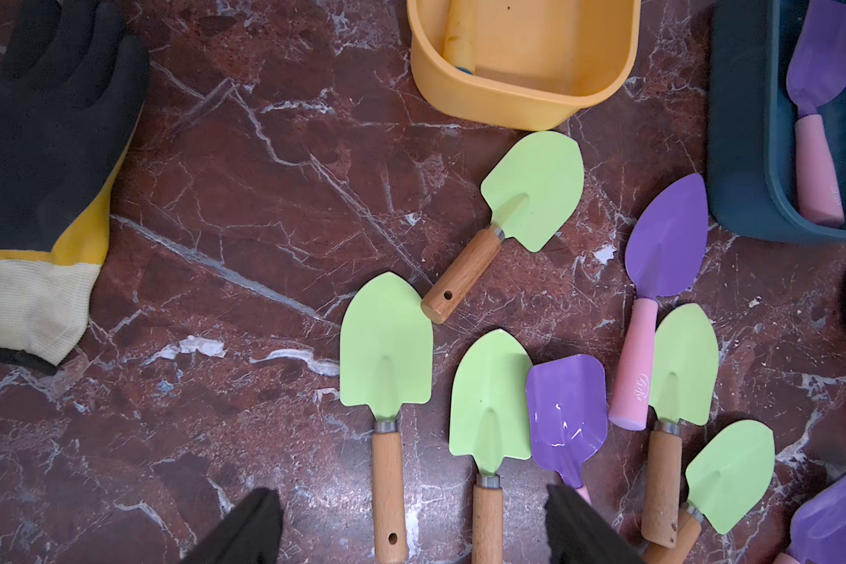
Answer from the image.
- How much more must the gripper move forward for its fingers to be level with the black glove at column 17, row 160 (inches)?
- Approximately 7 inches.
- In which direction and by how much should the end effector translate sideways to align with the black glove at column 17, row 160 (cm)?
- Roughly 24 centimetres to the left.
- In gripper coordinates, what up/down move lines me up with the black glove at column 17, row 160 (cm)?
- Shift 6 centimetres up.
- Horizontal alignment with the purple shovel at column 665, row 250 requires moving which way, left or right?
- Should be right.
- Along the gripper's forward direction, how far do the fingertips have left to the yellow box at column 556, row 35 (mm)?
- Still 311 millimetres.
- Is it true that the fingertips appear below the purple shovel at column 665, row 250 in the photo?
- Yes.
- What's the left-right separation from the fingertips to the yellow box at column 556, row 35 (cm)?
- Close to 13 centimetres to the right.
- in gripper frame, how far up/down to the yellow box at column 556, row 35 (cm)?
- It's 14 centimetres up in the gripper's frame.
